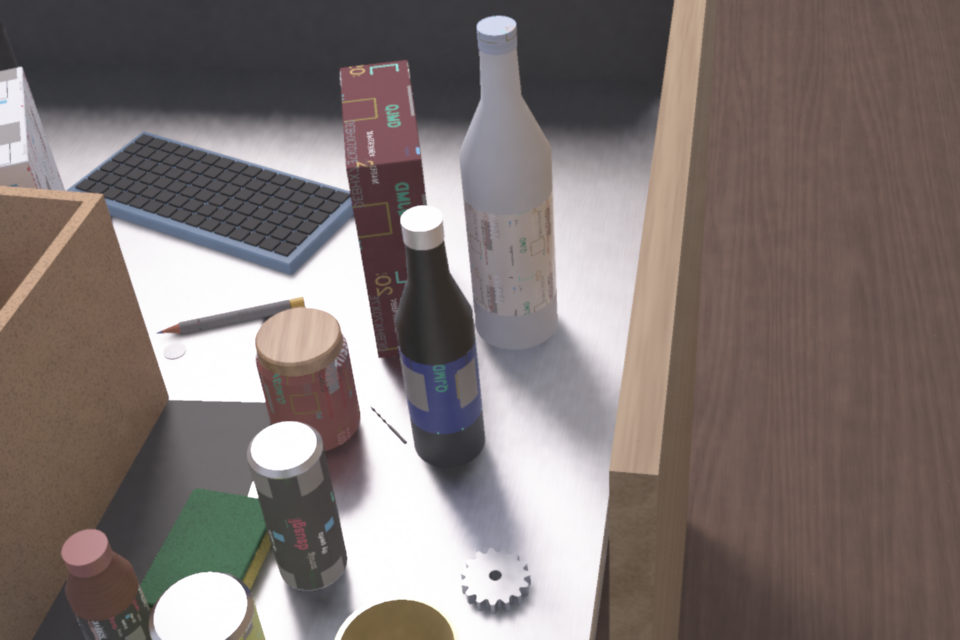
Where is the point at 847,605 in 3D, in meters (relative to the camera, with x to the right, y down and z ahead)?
(0.538, 0.418, 1.843)

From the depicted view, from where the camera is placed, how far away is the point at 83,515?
981 mm

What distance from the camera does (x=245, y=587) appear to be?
801 mm

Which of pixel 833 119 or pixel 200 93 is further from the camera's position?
pixel 833 119

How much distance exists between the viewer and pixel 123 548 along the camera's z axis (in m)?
0.98

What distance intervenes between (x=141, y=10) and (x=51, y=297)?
0.71 meters

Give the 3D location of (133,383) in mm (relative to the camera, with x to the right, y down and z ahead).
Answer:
(-287, 53, 1041)

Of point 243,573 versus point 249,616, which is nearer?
point 249,616

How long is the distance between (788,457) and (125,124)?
1.19 m

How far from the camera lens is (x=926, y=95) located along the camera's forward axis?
284.8 cm

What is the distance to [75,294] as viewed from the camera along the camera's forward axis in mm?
939

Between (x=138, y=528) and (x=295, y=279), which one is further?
(x=295, y=279)

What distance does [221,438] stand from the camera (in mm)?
1067

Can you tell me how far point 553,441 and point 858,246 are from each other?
1.59 meters

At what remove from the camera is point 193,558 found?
37.03 inches

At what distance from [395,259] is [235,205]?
306 mm

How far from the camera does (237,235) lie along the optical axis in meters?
1.26
